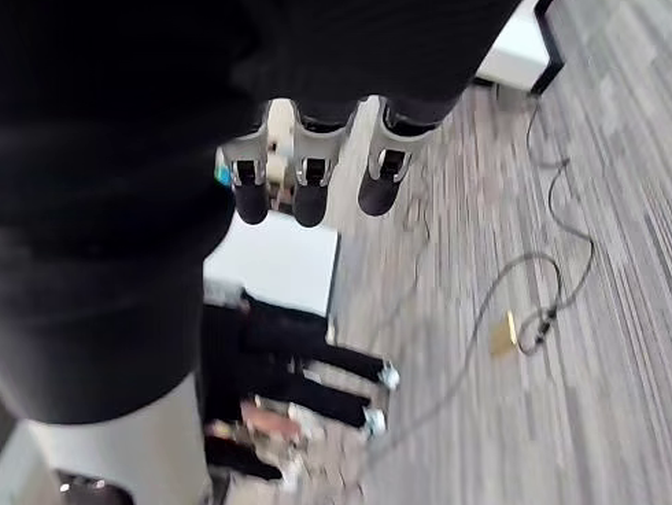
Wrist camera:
Of the point at x=3, y=331 and the point at x=438, y=106, the camera is farther from the point at x=438, y=106.
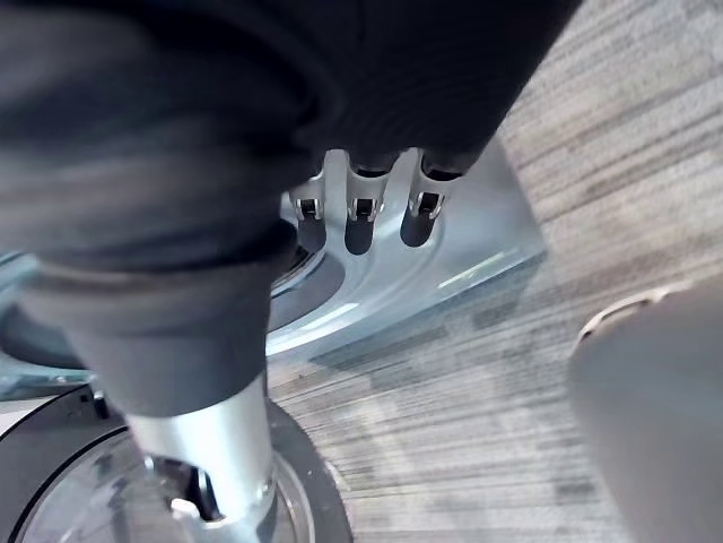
Of the point at x=653, y=49 and the point at x=453, y=389, the camera is farther from the point at x=453, y=389.
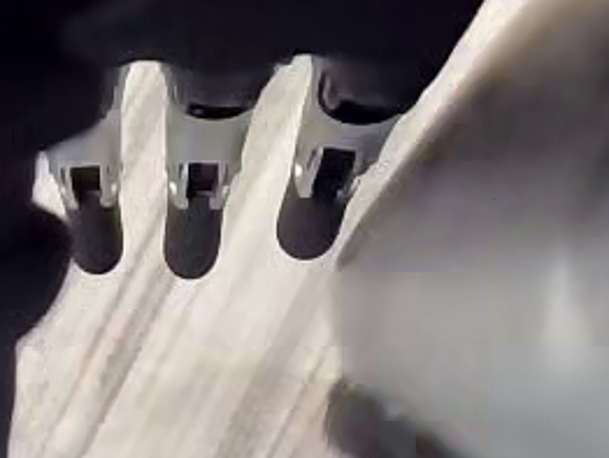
Of the point at x=403, y=273 and the point at x=140, y=287, the camera is farther from the point at x=140, y=287.
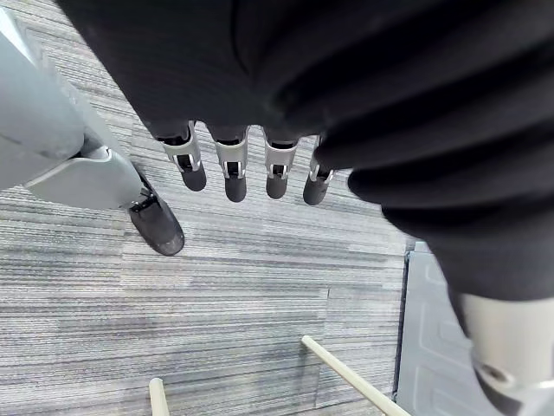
Of the point at x=106, y=119 and the point at x=301, y=384, the camera is farther from the point at x=301, y=384.
